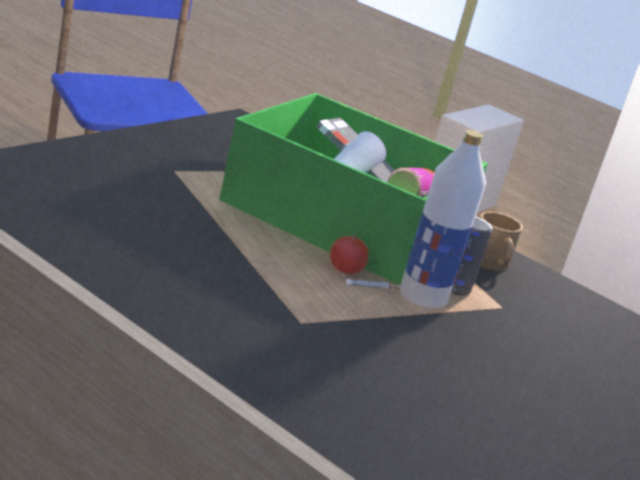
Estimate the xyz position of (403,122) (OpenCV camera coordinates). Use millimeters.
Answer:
(412, -580, 5228)

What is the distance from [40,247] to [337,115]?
0.736 metres

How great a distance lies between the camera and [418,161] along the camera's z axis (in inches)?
84.00

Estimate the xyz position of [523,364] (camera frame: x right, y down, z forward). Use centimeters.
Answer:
(33.4, 20.4, 174.0)

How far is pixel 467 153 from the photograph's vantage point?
68.70 inches

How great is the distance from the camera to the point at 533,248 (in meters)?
4.185

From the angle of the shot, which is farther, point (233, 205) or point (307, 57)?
point (307, 57)

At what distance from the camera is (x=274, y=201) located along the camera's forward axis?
197.6 centimetres

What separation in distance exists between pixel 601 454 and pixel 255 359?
52.7cm

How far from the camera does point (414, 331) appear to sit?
1.755m

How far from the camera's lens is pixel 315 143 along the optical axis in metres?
2.243

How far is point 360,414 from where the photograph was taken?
1503 mm

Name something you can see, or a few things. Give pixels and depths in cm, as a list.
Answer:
- can (472,258): 187.3 cm
- pencil (369,284): 185.2 cm

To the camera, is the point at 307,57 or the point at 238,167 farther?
the point at 307,57

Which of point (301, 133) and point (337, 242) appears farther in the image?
point (301, 133)

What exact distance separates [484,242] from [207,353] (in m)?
0.575

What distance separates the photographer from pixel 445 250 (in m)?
1.793

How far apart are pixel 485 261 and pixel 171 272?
0.636 metres
